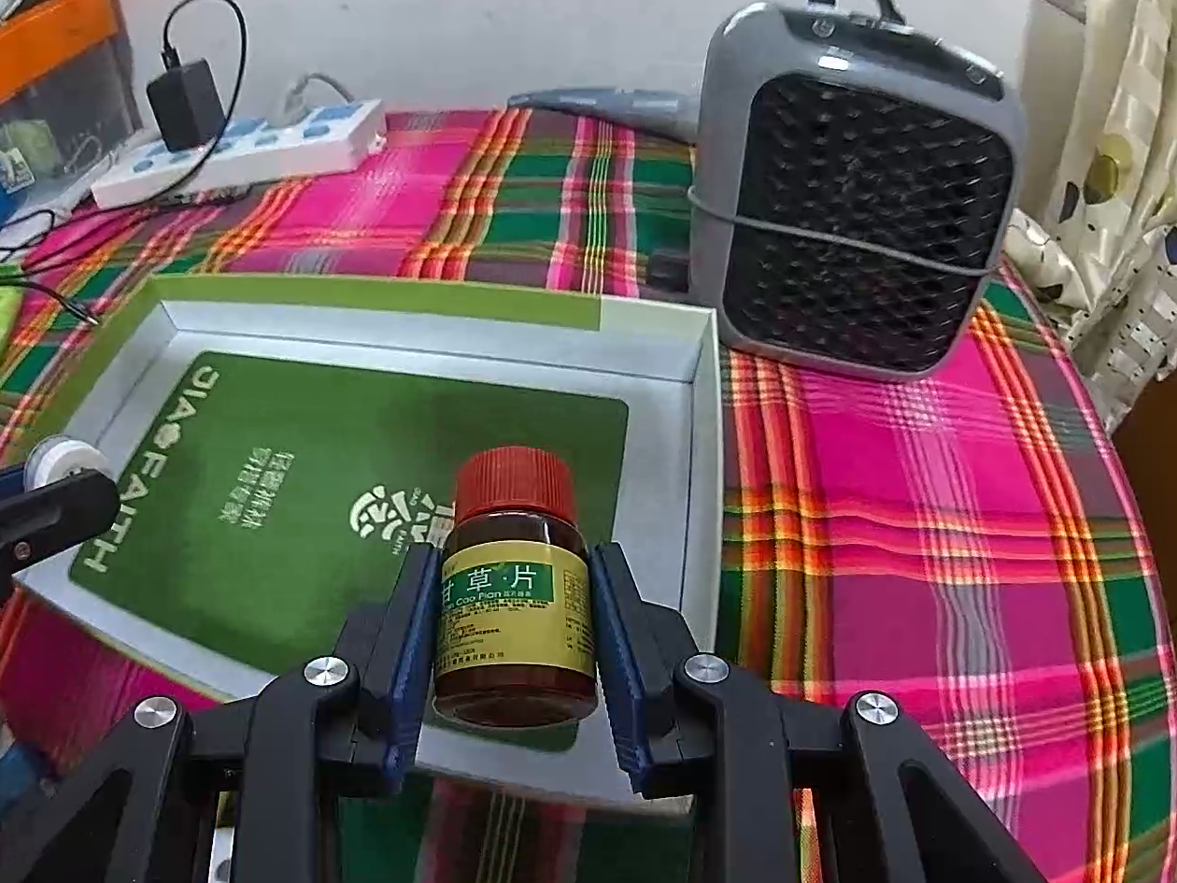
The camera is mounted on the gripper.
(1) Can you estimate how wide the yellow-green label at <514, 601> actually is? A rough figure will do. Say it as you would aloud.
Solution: Three centimetres
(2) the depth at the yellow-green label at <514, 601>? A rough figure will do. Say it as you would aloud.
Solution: Ten centimetres
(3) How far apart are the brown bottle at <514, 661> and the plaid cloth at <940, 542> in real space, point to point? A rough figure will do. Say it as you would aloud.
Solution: Sixteen centimetres
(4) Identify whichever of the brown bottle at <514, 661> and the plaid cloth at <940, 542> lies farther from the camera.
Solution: The plaid cloth
